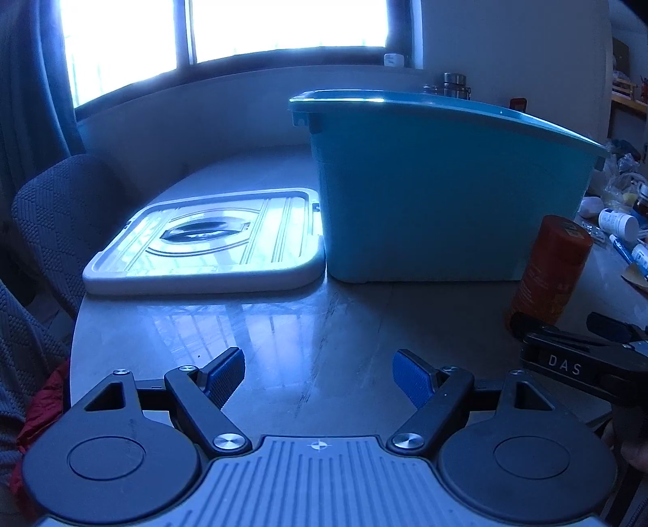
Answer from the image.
[request] How far does the point at (438, 416) sit from the lid @ (211, 239)? Report lengths in centimetres. A rough figure will do. Reply in plain English.
[reply] Somewhere around 35 cm.
[request] distance from camera to the lid @ (211, 239)? Report lengths in centimetres. A rough figure will do. Reply in plain English.
[reply] Its depth is about 37 cm.
[request] depth of the point at (444, 152)
Report lengths in centimetres. A rough figure will do. Reply in plain English.
[reply] The depth is 20 cm.
[request] The point at (100, 378) vs the point at (438, 416): is the first one farther from the camera?
[reply] Yep
[request] Between the point at (391, 386) and the point at (380, 252), how far is it? Report lengths in centimetres. A rough figure will do. Reply in plain English.
[reply] Somewhere around 12 cm.
[request] How far away from the viewer does the point at (389, 187) sit? Report lengths in centimetres. A rough figure will do. Reply in plain English.
[reply] Somewhere near 23 cm.
